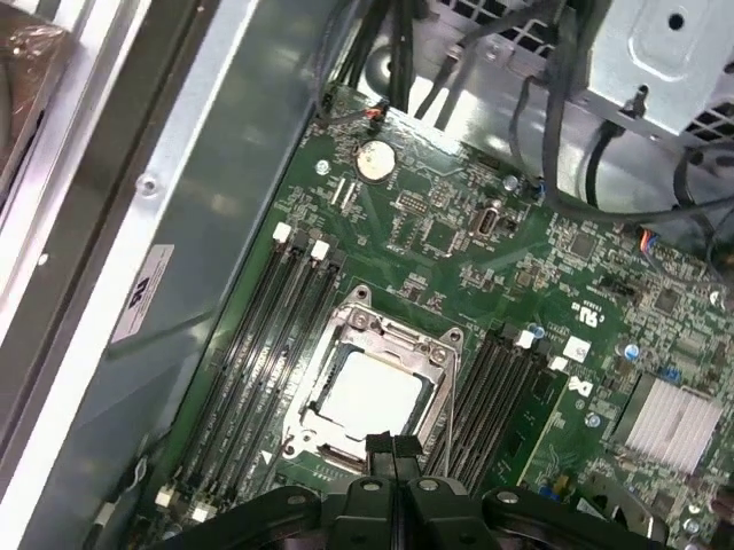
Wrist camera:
> Could you figure out which of the case wall at <229, 195> and the motherboard at <459, 229> is farther away? Answer in JSON.
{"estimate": "motherboard"}
> Could you figure out which of pixel <387, 305> and pixel <29, 364> is farther away? Answer in JSON.
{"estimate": "pixel <387, 305>"}
> Could you figure out which of pixel <71, 474> and pixel <436, 354> is farther away? Answer in JSON.
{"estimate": "pixel <436, 354>"}
> Could you figure out which of pixel <239, 525> and pixel <459, 465> is farther away? Answer in JSON.
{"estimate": "pixel <459, 465>"}
